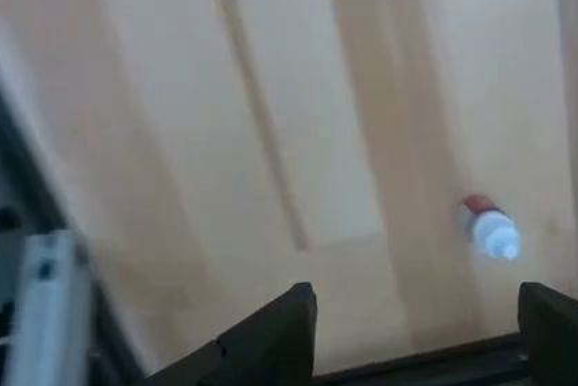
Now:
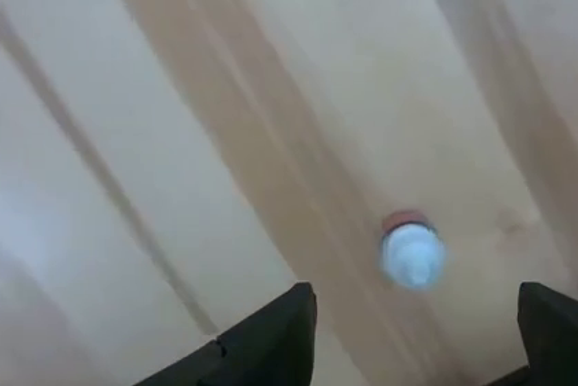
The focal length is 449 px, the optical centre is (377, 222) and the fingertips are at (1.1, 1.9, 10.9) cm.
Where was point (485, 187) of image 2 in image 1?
[546, 195]
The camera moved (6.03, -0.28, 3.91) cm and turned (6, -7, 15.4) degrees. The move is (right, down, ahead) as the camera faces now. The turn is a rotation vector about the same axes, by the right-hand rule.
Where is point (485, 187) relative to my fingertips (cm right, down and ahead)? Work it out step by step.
Match in image 1: (546, 195)
Lens distortion: small
With the camera's turn undone = (546, 195) rotated by (-6, 7, -15.4) degrees = (602, 188)
Parallax in x = 602 - 485 = 117 px
Pixels from centre = 602 - 377 = 225 px
Depth = (focal length × move right - pixels from centre × move ahead) / parallax = (449 × 6.03 - 225 × 3.91) / 117 = (2707.47 - 879.75) / 117 = 1827.72 / 117 = 15.6 cm
Right of the camera = (x - centre x) × depth / focal length = (485 - 377) × 15.6 / 449 = 3.8 cm
Down from the camera = (y - centre y) × depth / focal length = (187 - 222) × 15.6 / 449 = -1.2 cm
From the fingertips = (right, down, depth) - fingertips = (3.8, -1.2, 15.6) - (1.1, 1.9, 10.9) = (2.7, -3.1, 4.7) cm
Between the fingers? no
